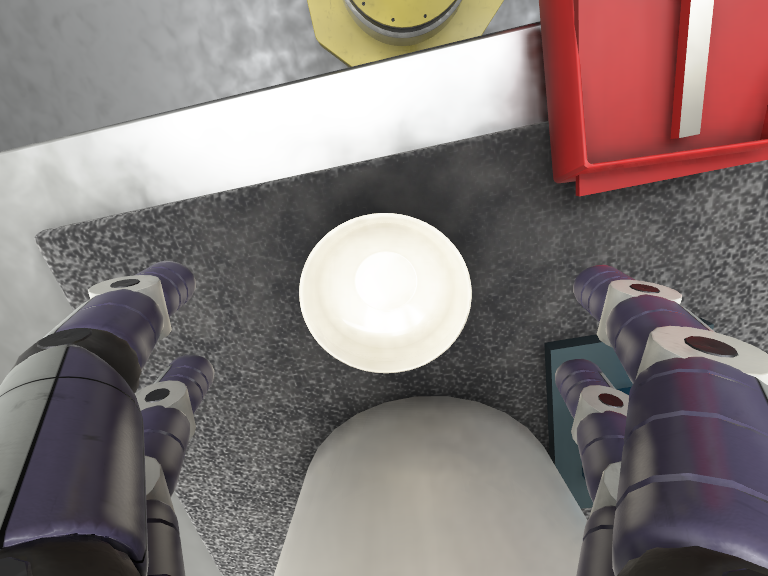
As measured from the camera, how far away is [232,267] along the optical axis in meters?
0.349

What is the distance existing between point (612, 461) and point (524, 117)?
29.2cm

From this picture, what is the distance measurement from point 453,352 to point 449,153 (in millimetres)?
206

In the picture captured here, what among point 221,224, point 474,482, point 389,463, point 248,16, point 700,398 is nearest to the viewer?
point 700,398

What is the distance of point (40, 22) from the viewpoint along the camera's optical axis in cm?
103.9

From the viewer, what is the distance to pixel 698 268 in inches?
13.39

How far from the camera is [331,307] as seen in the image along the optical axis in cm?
33.9

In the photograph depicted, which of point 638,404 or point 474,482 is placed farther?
point 474,482

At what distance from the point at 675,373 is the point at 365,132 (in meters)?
0.304

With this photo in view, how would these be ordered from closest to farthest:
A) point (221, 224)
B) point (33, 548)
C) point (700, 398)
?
point (33, 548) < point (700, 398) < point (221, 224)

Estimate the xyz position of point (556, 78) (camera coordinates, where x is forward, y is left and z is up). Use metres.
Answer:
(0.272, -0.137, 0.166)

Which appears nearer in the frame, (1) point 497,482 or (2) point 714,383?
(2) point 714,383

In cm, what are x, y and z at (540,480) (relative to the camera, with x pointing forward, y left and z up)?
(30.7, -14.0, -17.3)

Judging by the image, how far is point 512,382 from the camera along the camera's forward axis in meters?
0.391

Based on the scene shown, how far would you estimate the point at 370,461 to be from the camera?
0.318 metres

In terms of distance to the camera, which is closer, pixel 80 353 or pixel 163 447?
pixel 80 353

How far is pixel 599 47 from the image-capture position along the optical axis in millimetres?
238

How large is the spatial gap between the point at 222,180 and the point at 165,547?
0.314 m

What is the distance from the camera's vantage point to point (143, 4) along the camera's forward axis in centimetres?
101.9

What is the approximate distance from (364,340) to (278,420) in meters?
0.168

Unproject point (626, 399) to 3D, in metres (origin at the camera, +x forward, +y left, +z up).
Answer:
(0.170, -0.120, -0.055)

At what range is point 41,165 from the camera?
1.114 ft

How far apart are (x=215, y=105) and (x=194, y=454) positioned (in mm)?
410
